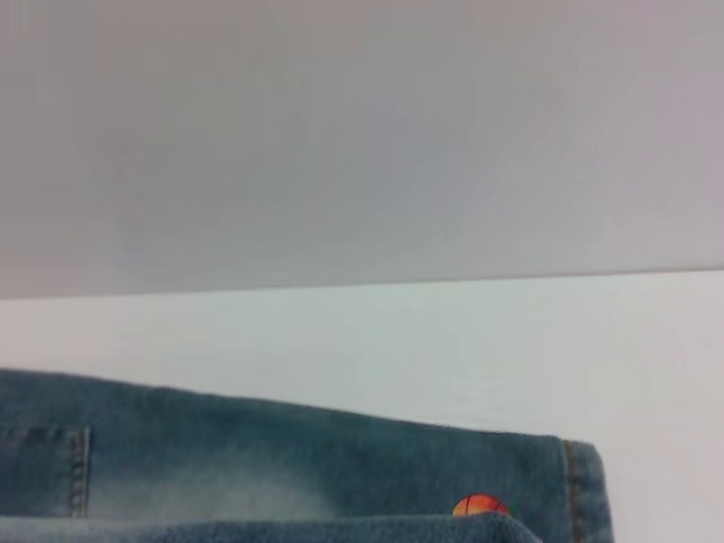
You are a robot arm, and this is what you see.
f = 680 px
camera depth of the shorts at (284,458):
36.8 cm
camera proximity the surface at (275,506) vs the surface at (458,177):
the surface at (275,506)
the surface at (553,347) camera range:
40.9 cm
